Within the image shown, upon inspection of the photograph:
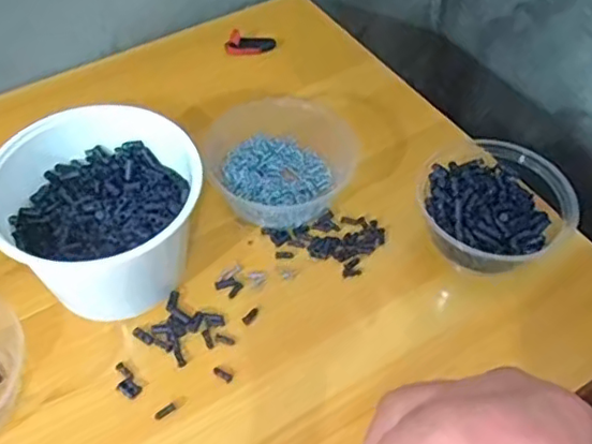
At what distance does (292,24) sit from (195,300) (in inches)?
14.61

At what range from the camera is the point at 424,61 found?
3.331 ft

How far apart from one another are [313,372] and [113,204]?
0.213 metres

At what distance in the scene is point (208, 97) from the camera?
739mm

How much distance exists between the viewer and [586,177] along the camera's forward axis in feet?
3.148

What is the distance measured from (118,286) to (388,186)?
0.906 ft

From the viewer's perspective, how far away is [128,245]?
488mm

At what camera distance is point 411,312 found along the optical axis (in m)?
0.565

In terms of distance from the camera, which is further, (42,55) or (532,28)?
(532,28)

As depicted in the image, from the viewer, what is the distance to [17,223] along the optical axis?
519mm

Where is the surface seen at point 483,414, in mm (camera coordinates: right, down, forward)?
(59, 61, 209)

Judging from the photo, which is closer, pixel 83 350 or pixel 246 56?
pixel 83 350

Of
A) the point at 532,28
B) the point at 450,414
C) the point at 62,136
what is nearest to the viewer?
the point at 450,414

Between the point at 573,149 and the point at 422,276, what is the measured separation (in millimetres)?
503

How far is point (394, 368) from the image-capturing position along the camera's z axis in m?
0.539

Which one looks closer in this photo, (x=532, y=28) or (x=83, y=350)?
(x=83, y=350)

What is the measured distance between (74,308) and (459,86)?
28.48 inches

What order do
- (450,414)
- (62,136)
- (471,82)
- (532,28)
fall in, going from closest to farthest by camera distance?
1. (450,414)
2. (62,136)
3. (532,28)
4. (471,82)

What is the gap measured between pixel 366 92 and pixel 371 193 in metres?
0.150

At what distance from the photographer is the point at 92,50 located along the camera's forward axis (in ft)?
2.401

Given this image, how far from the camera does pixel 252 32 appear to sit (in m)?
0.759

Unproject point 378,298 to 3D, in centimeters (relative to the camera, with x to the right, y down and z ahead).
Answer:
(7.1, 6.7, 57.0)

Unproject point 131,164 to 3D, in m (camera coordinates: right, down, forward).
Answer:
(-0.143, -0.050, 0.559)
